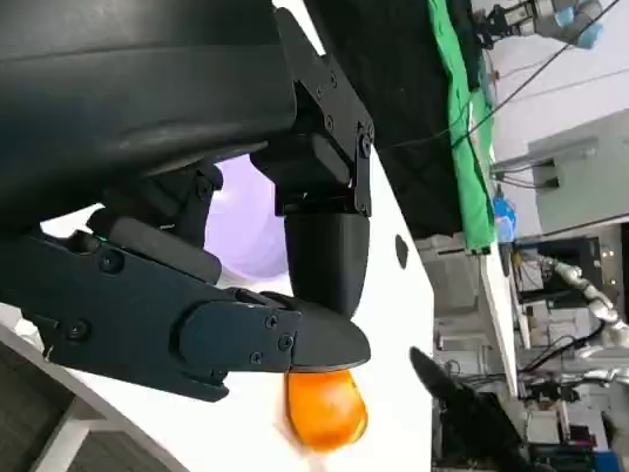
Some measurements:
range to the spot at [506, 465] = 27.9 centimetres.
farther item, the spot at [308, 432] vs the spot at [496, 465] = The spot at [308, 432].
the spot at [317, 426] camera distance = 35.6 centimetres.
